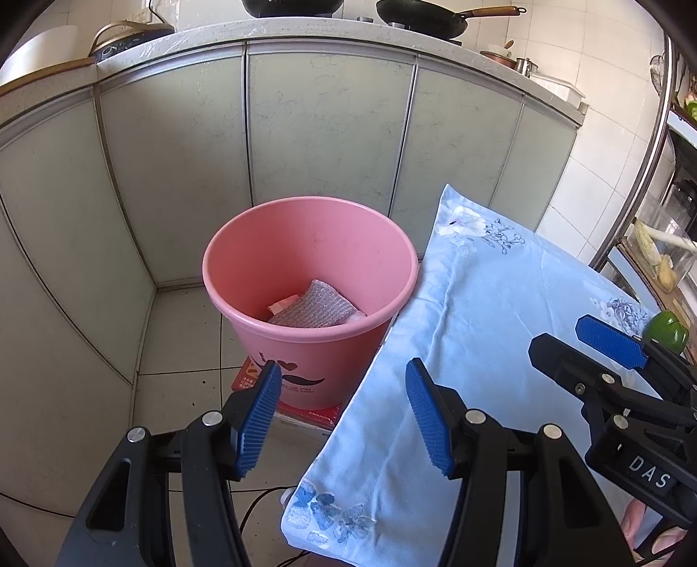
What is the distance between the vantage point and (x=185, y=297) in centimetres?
78.8

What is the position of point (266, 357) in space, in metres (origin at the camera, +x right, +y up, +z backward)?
(-0.081, -0.073, -0.257)

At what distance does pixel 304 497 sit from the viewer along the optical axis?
4.66 inches

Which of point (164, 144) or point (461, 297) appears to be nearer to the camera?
point (461, 297)

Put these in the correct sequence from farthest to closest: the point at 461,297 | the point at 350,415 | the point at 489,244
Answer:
the point at 489,244 > the point at 461,297 > the point at 350,415

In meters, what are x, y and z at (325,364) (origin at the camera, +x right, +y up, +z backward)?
(-0.021, -0.075, -0.248)

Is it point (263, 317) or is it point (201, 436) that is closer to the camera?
point (201, 436)

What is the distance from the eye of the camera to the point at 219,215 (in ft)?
2.187

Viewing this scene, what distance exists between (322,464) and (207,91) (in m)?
0.671

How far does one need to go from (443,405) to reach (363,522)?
0.102 m

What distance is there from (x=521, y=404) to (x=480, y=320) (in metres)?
0.092

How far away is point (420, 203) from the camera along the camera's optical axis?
2.647 ft

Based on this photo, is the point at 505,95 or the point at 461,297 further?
the point at 505,95

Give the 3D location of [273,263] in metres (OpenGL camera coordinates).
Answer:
(-0.107, 0.029, -0.384)

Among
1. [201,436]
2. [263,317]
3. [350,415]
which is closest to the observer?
[201,436]

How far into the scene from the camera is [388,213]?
2.651 ft

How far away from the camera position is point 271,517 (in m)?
0.421

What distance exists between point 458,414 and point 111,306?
0.729 meters

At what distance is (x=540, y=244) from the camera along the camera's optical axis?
34.2cm

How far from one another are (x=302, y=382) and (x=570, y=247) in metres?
1.160

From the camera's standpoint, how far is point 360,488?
0.431 ft

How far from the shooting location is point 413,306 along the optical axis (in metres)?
0.242

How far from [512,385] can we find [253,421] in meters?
0.215
